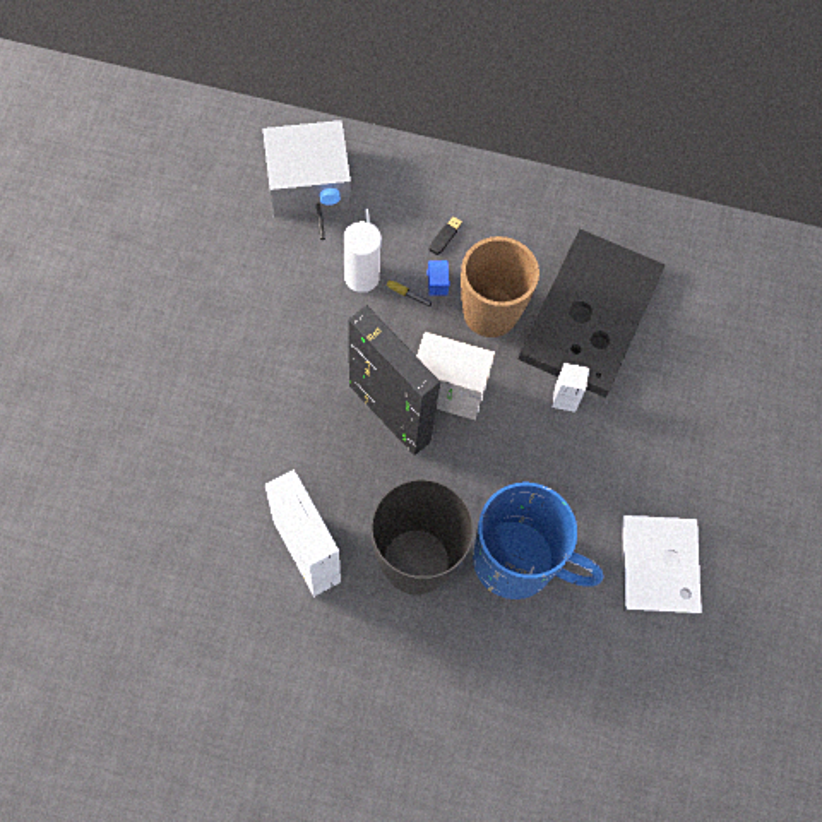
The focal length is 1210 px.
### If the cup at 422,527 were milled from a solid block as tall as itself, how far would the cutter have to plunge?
~12.5 cm

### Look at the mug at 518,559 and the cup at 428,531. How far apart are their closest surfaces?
~0.8 cm

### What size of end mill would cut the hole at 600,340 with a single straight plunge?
~2.2 cm

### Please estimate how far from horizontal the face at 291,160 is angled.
~0 deg

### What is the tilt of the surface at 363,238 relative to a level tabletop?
~0 deg

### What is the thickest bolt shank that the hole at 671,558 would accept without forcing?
~1.8 cm

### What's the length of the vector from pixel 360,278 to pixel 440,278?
~8.8 cm

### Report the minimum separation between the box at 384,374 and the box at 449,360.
~1.4 cm

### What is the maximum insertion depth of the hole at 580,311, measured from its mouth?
~1.0 cm

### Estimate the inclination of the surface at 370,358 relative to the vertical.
~0 deg

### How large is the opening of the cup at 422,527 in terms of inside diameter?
~9.0 cm

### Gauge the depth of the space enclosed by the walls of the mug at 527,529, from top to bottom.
~10.9 cm

